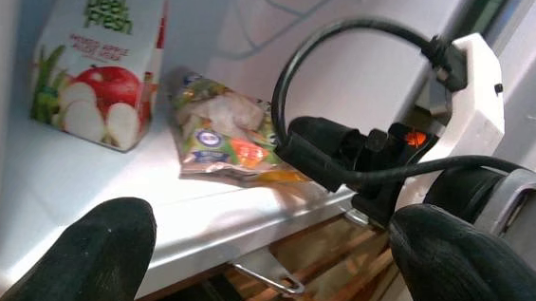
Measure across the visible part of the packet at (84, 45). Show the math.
Physical span ≈ 7.6 cm
Edges: (41, 37), (161, 61)
Apparent span = √((161 - 41)² + (61 - 37)²) = 122 px
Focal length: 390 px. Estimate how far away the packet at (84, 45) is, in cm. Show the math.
Distance from the camera = focal length · physical span / apparent span = 390 · 7.6 / 122 = 24.3 cm
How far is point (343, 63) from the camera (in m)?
0.40
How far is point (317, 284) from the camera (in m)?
0.31
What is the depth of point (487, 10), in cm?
33.2
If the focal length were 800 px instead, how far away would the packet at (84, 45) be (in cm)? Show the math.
Distance from the camera = focal length · physical span / apparent span = 800 · 7.6 / 122 = 49.8 cm
